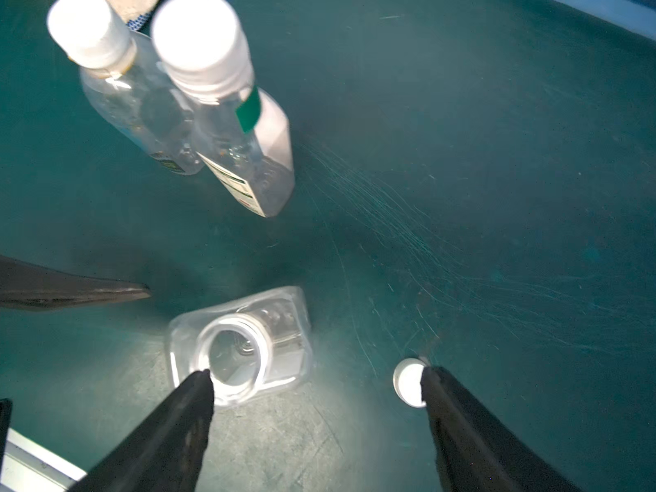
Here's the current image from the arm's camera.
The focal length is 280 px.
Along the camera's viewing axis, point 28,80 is 31.5 centimetres out.
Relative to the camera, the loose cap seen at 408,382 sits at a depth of 29.3 centimetres.
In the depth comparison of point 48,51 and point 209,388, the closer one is point 209,388.
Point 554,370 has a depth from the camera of 31.8 centimetres.
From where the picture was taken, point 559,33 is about 39.9 centimetres away.
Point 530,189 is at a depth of 35.2 centimetres.
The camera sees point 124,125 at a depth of 20.9 centimetres.
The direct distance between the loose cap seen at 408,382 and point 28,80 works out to 56.1 centimetres.
